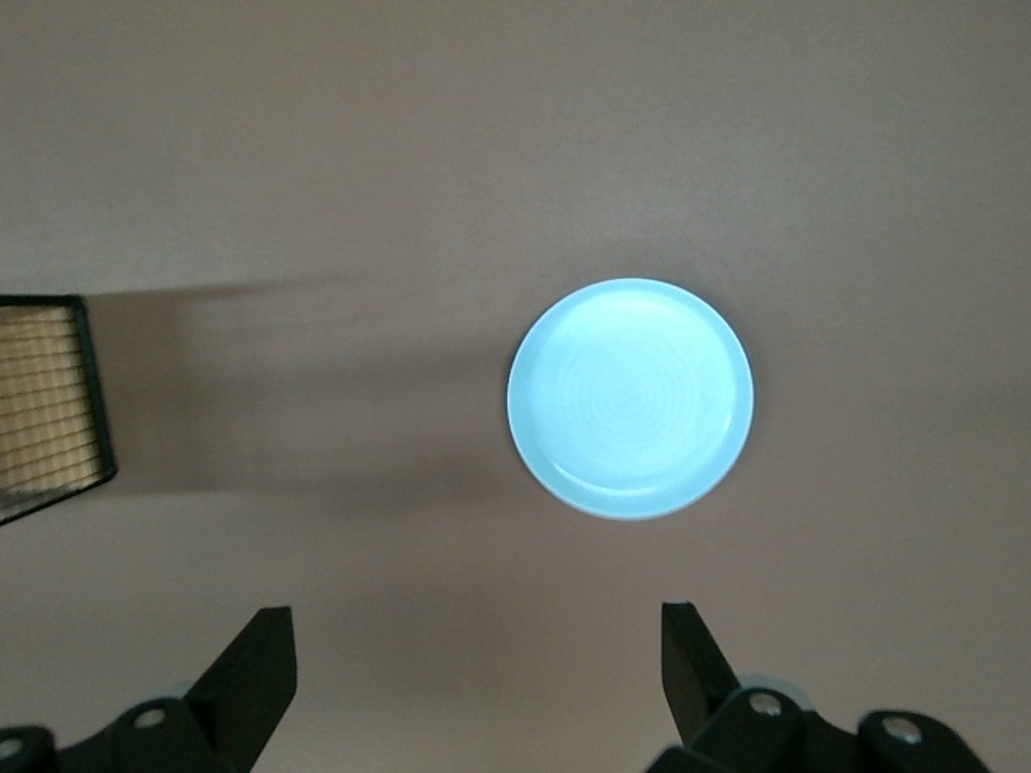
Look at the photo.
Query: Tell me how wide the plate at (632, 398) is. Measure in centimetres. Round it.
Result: 19
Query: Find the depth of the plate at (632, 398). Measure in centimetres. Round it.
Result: 49
